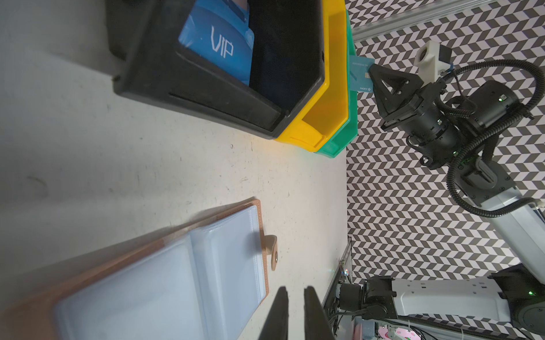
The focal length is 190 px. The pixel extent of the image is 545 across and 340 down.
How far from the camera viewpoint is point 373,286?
1.464ft

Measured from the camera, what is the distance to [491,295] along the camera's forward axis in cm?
32.2

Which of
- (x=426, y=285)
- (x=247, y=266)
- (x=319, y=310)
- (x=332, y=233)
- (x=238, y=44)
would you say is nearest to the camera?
(x=319, y=310)

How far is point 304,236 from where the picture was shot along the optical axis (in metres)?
0.342

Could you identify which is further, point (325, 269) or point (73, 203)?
point (325, 269)

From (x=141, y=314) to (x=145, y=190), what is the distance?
2.46 inches

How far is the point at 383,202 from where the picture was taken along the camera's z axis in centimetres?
75.2

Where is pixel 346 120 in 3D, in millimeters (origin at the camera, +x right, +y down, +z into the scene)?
(109, -67, 280)

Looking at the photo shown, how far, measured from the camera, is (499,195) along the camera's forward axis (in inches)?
10.84

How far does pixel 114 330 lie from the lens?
0.096 m

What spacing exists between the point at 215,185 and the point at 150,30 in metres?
0.106

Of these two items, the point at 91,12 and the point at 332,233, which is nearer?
the point at 91,12

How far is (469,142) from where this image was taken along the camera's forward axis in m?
0.297

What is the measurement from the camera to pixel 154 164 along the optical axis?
120 mm

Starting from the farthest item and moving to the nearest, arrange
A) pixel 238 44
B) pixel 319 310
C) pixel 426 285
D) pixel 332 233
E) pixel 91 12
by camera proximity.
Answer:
pixel 332 233, pixel 426 285, pixel 238 44, pixel 91 12, pixel 319 310

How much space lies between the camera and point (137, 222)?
11.1cm

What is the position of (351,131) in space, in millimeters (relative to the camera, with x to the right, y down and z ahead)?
(164, -74, 392)

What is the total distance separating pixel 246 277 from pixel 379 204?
74.2 cm

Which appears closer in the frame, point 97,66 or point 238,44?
point 97,66

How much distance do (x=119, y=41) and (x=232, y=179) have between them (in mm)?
111

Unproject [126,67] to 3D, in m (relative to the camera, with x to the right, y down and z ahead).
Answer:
(-0.056, -0.037, 0.080)

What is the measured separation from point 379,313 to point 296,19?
0.515 meters

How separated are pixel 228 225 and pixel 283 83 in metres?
0.126
